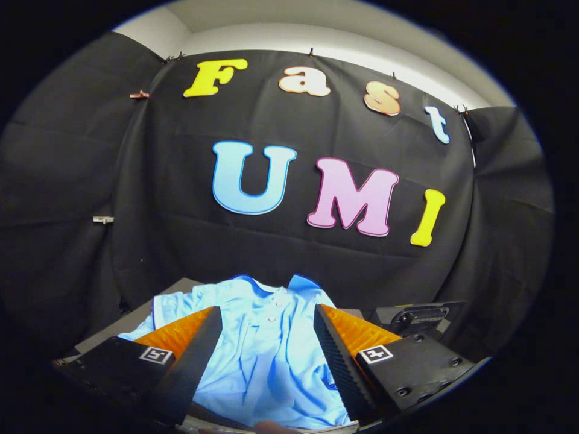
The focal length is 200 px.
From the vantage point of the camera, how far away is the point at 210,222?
2.534 feet

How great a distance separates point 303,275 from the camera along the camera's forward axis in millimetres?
791

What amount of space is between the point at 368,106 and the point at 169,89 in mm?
1029

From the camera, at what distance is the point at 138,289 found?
0.769 meters

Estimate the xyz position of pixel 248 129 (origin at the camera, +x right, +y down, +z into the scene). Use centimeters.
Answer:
(-16.4, -42.5, 74.3)

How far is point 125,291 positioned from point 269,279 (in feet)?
2.753

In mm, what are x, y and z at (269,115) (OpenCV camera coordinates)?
(-75, -500, 740)

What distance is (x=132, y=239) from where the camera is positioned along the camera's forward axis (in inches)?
29.60

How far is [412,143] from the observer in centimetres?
77.7

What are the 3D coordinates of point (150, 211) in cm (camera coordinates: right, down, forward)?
(-64.5, -3.9, 76.1)

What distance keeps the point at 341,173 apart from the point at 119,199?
106.7 centimetres

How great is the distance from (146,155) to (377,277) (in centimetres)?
127.8

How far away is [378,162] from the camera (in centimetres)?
78.0

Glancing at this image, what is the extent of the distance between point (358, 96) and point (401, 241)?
80.9cm

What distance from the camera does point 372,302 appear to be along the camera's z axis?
0.804 meters

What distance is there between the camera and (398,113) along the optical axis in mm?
759

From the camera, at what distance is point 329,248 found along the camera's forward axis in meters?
0.792

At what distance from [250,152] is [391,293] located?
38.48 inches
